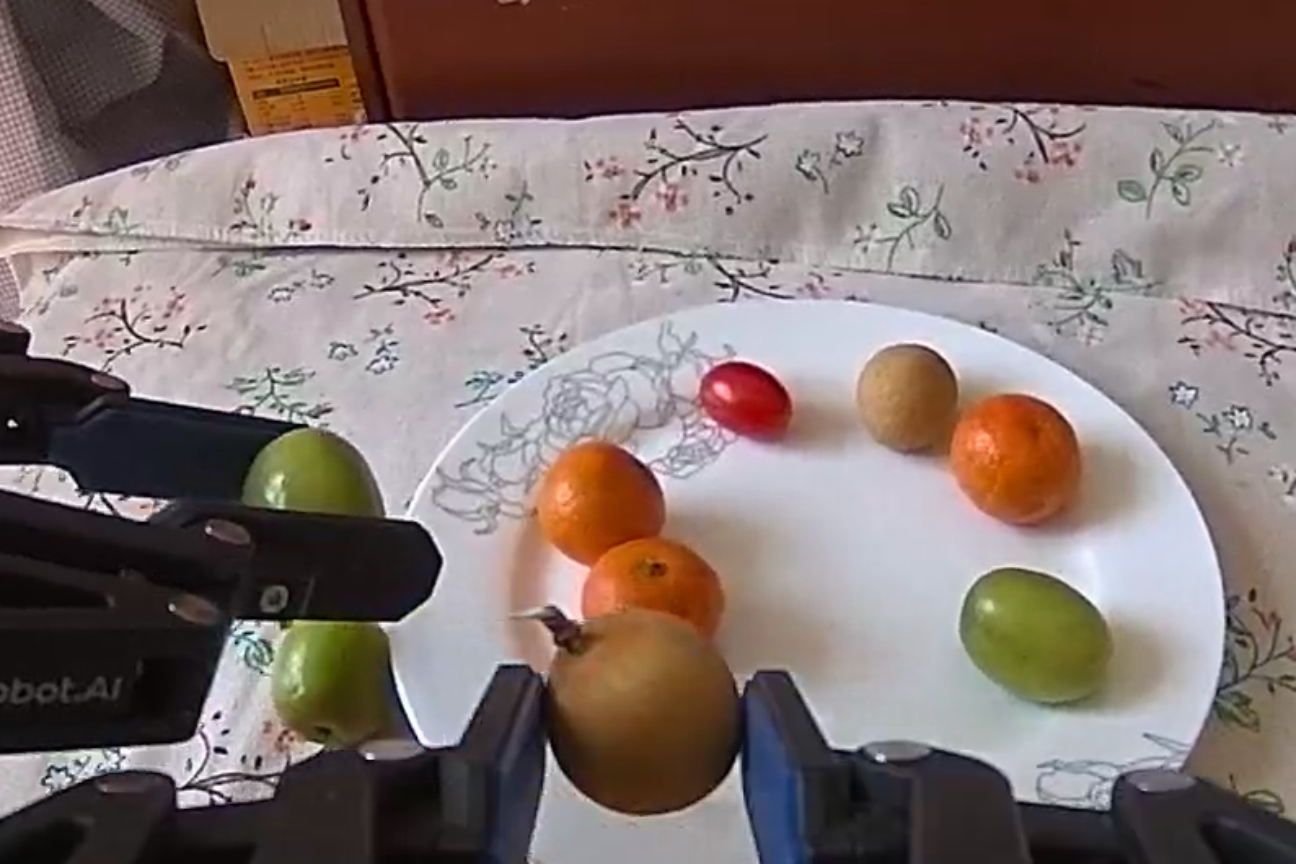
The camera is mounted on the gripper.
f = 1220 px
camera-frame move from the brown fruit located at (910, 393) to the green fruit located at (1037, 636): 0.015 meters right, 0.054 meters down and 0.066 meters back
If the green fruit located at (1037, 636) were picked up and set down at the red tomato located at (747, 400), it would have traveled across the image to the left.
Looking at the image, the white plate located at (846, 555) is positioned relative to the brown fruit located at (910, 393) in this vertical direction: down.
The way the green fruit located at (1037, 636) must go, vertically in the frame, to land at the red tomato located at (747, 400) is up.
